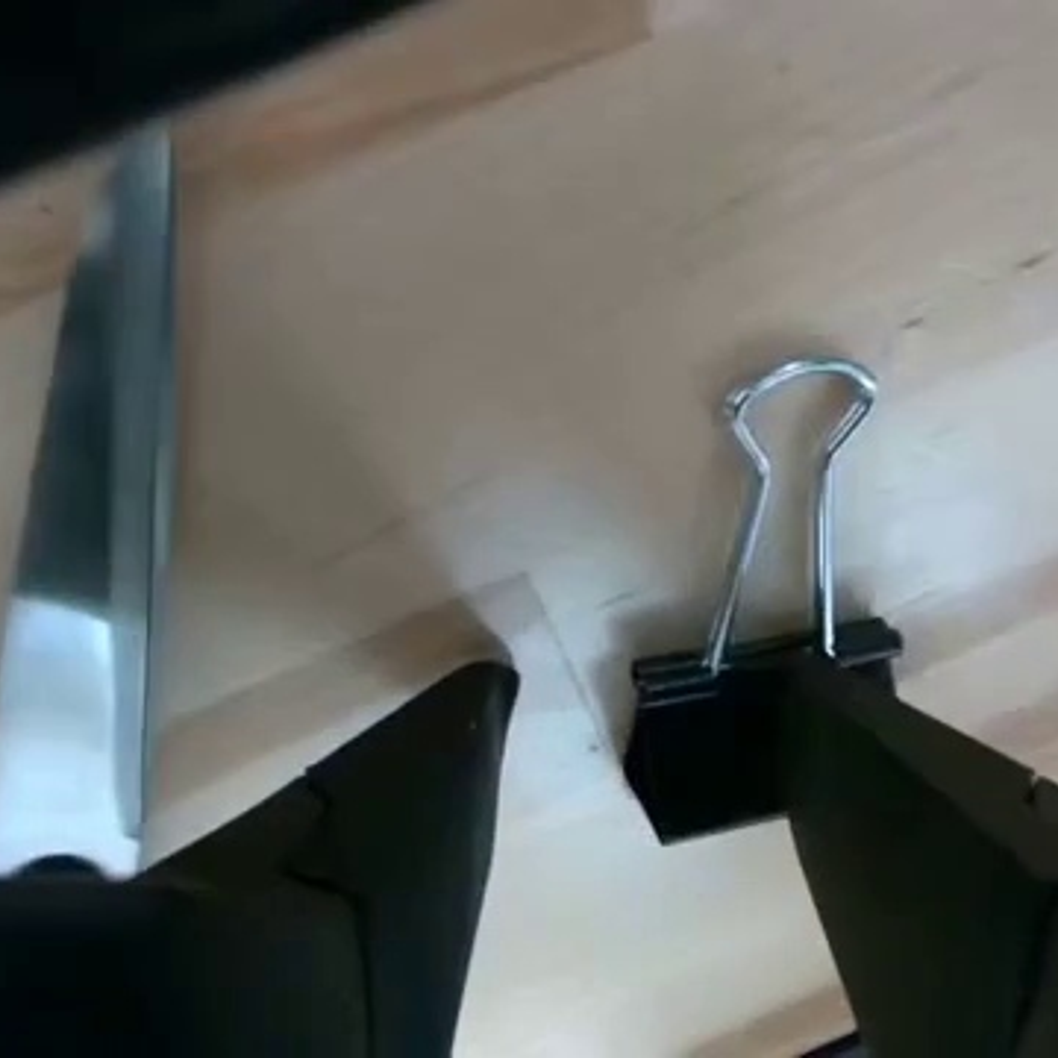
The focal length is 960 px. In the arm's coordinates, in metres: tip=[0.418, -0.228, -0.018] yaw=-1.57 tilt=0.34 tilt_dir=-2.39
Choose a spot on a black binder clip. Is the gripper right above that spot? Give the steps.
Black binder clip: at (753, 739)
Where the gripper would land: (641, 702)
Offset right in the image ≈ 0.010 m
Offset up in the image ≈ 0.000 m
Image right, in the arm's axes = (cos(yaw), sin(yaw)) = (cos(-1.57), sin(-1.57)) = (0.001, -1.000)
Image up, in the arm's axes = (-sin(yaw), cos(yaw)) = (1.000, 0.001)
Move = offset right × image right + offset up × image up = 0.010 × (0.001, -1.000) + 0.000 × (1.000, 0.001) = (0.000, -0.010) m
Goal = tip + move = (0.418, -0.228) + (0.000, -0.010) = (0.418, -0.238) m
Distance to move = √(0.000² + (-0.010)²) = 0.010 m
Lined up (within 0.02 m)? 0.010 < 0.02, so yes
